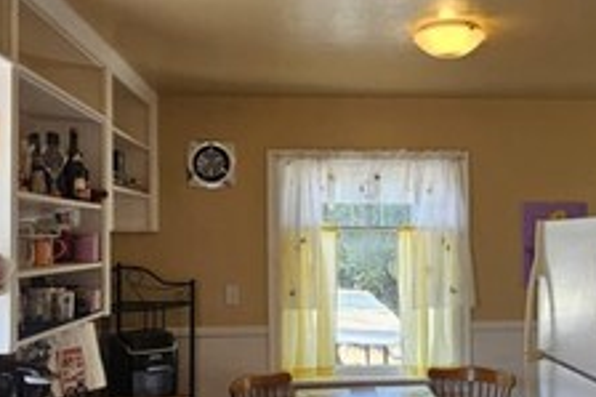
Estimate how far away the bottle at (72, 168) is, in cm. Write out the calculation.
Endpoints: (71, 128), (77, 200)
Real span ≈ 25.2 cm
Span in the image = √((77 − 71)² + (200 − 128)²) = 72 px
Focal length ≈ 770 px
Distance from the camera = focal length × real span / span in the image = 770 × 25.2 / 72 = 269.5 cm
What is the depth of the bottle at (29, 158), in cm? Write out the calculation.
Endpoints: (30, 132), (30, 192)
Real span ≈ 19.7 cm
Span in the image = 192 − 132 = 60 px
Distance from the camera = focal length × real span / span in the image = 770 × 19.7 / 60 = 252.8 cm
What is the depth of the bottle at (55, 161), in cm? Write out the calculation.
Endpoints: (51, 130), (58, 192)
Real span ≈ 21.3 cm
Span in the image = √((58 − 51)² + (192 − 130)²) = 62 px
Distance from the camera = focal length × real span / span in the image = 770 × 21.3 / 62 = 264.5 cm
